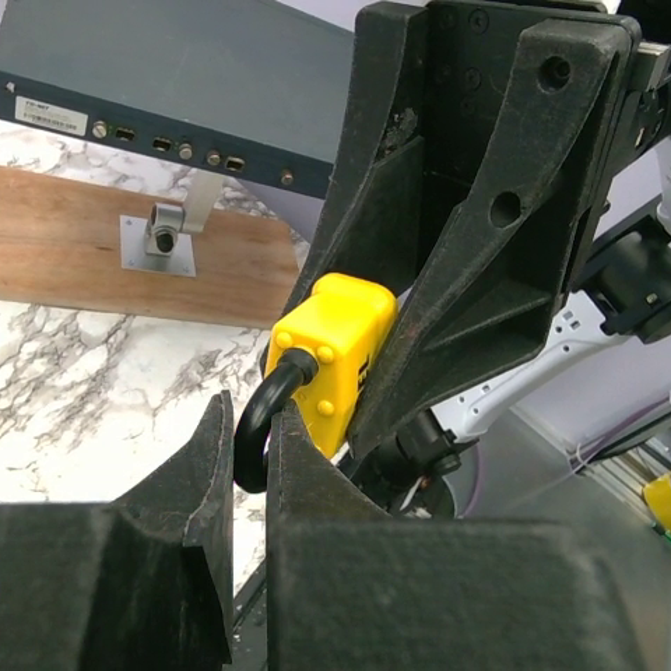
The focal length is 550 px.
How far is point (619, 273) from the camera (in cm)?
46.2
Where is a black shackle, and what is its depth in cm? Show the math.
Location: (250, 436)
Opposite edges: (239, 485), (299, 348)
Size in the image = √((299 − 239)² + (485 − 348)²) = 150 px
True size ≈ 3.9 cm
Depth = focal length × true size / size in the image = 550 × 3.9 / 150 = 14.3 cm
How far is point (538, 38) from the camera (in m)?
0.128
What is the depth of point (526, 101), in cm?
13.4
